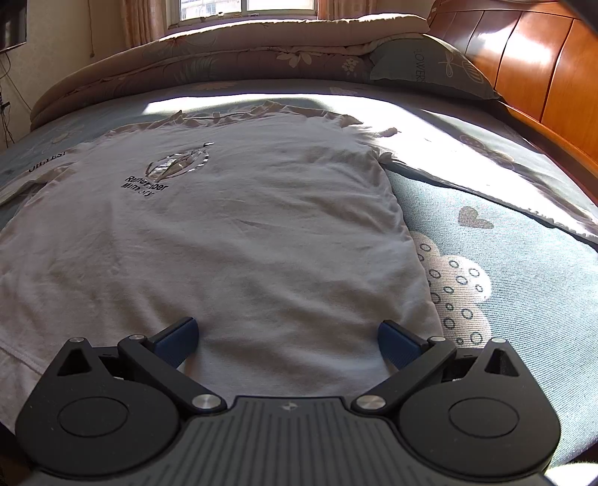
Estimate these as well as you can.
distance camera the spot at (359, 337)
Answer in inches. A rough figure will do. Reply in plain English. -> From the viewpoint of this photo, the spot at (359, 337) is 6in away.
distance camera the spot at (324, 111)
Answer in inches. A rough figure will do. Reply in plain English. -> From the viewpoint of this photo, the spot at (324, 111) is 17in away.
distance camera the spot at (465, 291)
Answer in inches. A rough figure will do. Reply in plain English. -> From the viewpoint of this photo, the spot at (465, 291) is 6in away.
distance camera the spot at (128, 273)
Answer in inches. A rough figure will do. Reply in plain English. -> From the viewpoint of this photo, the spot at (128, 273) is 7in away.
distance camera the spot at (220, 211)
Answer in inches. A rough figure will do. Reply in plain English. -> From the viewpoint of this photo, the spot at (220, 211) is 9in away.
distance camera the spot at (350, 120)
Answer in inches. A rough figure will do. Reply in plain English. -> From the viewpoint of this photo, the spot at (350, 120) is 16in away.
